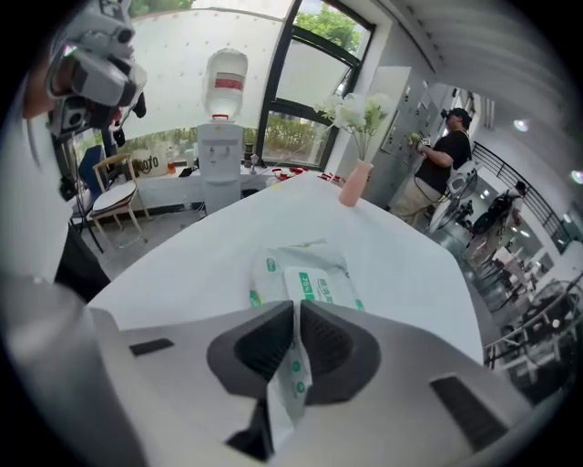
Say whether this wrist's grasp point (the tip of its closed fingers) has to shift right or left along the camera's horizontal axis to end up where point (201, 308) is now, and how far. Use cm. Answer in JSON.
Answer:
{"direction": "left", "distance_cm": 10.4}

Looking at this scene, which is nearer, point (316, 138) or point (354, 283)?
point (354, 283)

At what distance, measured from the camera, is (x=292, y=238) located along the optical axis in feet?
0.819

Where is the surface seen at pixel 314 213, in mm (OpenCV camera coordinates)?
(46, -42, 327)

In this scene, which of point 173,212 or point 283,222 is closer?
point 283,222

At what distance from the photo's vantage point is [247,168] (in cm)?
135.4

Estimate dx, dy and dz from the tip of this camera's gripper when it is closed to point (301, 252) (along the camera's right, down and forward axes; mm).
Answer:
(15, -26, 72)

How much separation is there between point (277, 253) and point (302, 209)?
6.95 inches

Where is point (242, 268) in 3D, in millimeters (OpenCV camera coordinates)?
(-75, 53, 184)

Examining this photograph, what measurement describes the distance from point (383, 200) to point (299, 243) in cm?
205.9

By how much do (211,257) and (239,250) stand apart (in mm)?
42

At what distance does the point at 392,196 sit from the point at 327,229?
2.097m

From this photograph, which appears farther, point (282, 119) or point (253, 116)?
point (282, 119)

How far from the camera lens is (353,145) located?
135.0 cm

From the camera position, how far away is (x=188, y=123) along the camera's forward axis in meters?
0.946

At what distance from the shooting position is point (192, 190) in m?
1.105

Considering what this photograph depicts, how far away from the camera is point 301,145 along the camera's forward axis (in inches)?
64.96

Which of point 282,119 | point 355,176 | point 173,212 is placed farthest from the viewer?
point 282,119

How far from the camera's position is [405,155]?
4.110 ft

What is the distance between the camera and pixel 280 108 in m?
1.153

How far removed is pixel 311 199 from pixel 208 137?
34.52 inches

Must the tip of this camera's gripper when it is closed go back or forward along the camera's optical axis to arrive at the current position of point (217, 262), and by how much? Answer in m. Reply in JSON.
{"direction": "forward", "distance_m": 0.073}

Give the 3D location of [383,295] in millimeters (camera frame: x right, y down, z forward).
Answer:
(152, 113, 203)

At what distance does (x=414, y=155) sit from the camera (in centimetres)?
129.0

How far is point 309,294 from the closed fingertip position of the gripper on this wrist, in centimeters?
4.3

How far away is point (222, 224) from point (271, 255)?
0.410 ft

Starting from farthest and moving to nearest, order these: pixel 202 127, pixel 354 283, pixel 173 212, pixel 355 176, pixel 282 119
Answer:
1. pixel 282 119
2. pixel 173 212
3. pixel 202 127
4. pixel 355 176
5. pixel 354 283
